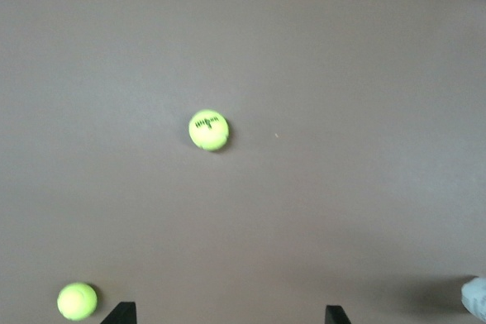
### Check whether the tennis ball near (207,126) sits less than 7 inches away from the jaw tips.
no

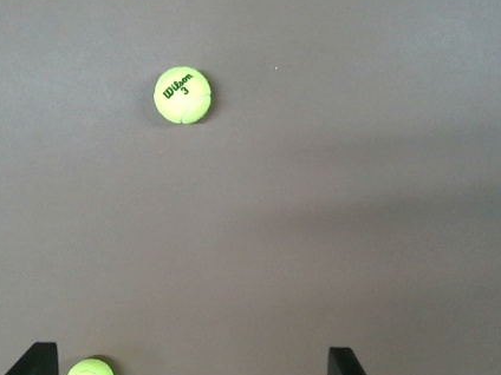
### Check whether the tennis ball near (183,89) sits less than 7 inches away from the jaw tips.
no

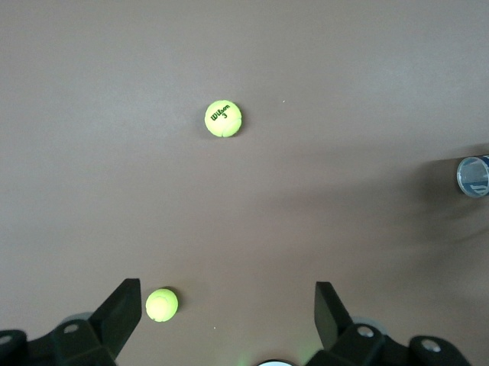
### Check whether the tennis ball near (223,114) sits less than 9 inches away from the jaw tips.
no

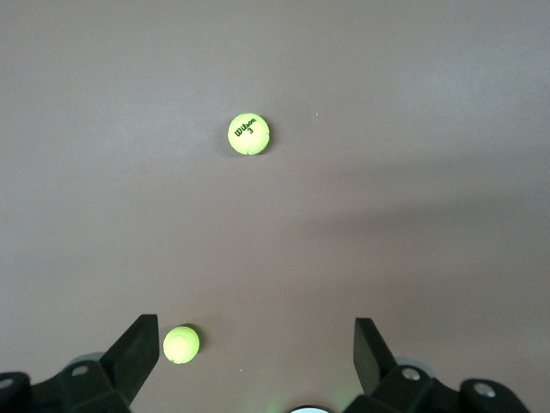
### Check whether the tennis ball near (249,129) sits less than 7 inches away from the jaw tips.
no

